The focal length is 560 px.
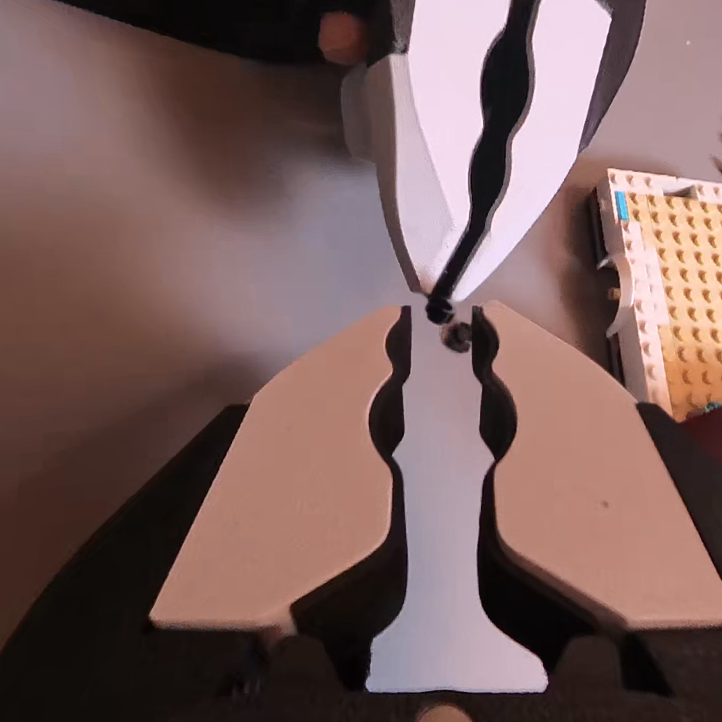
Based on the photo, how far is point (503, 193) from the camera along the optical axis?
0.14m

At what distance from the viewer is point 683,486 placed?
7.4 centimetres

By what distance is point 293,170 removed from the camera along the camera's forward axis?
21.7 centimetres

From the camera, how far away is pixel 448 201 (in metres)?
0.13

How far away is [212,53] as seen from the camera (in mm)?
231

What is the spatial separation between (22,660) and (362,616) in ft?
0.12

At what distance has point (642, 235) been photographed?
199 millimetres

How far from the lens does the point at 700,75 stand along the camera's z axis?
10.20 inches

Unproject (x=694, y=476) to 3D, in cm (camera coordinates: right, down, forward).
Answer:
(4.9, 1.7, 7.5)

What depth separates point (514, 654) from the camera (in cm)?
16.9

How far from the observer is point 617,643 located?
0.06 m

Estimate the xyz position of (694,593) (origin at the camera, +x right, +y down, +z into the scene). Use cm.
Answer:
(3.9, 2.7, 6.1)

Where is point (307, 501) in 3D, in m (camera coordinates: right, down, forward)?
(-0.006, 0.019, 0.080)
